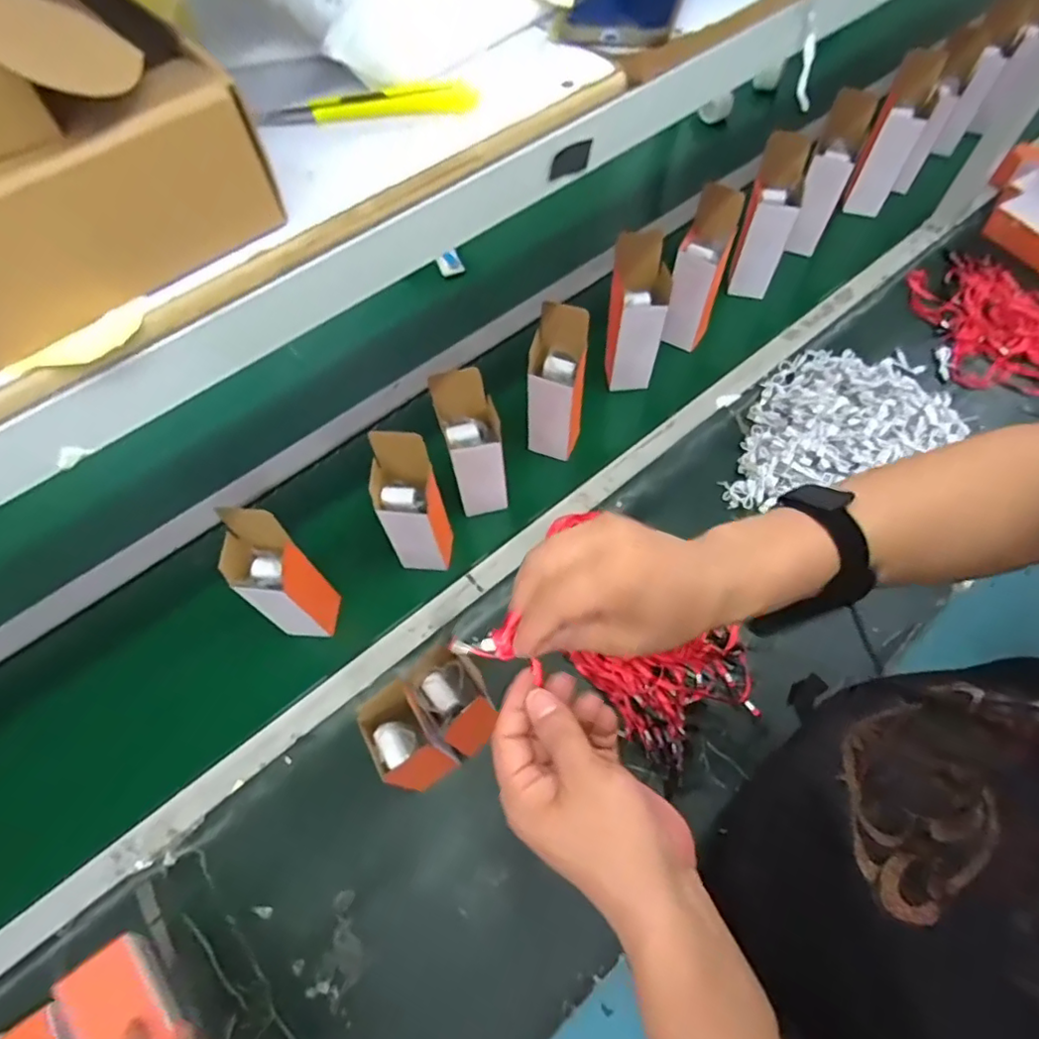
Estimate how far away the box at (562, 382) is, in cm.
82.0
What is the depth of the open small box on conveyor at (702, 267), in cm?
92.1
